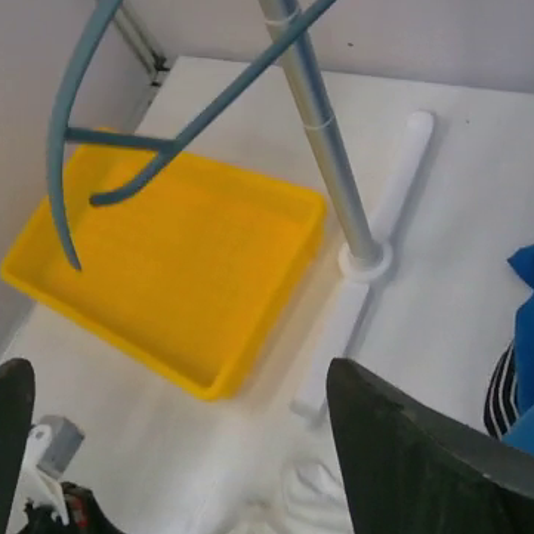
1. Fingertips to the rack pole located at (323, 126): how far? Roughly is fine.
30 centimetres.
